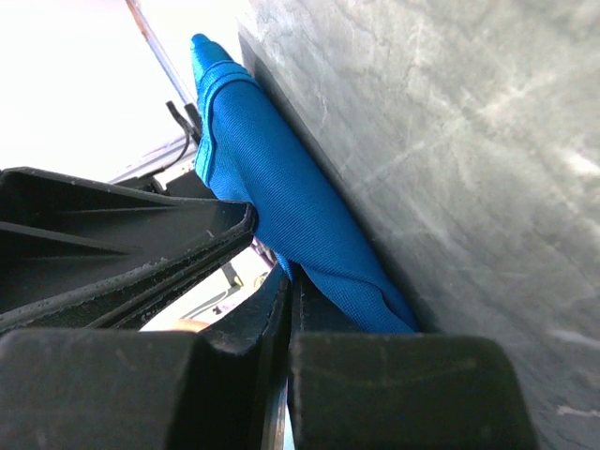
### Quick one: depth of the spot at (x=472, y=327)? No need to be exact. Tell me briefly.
The range from the camera to the spot at (x=472, y=327) is 0.08 meters.

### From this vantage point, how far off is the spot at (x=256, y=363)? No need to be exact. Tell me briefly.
Seen from the camera, the spot at (x=256, y=363) lies at a depth of 0.05 meters.

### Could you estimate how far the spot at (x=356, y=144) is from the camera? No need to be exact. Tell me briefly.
In this image, the depth of the spot at (x=356, y=144) is roughly 0.08 meters.

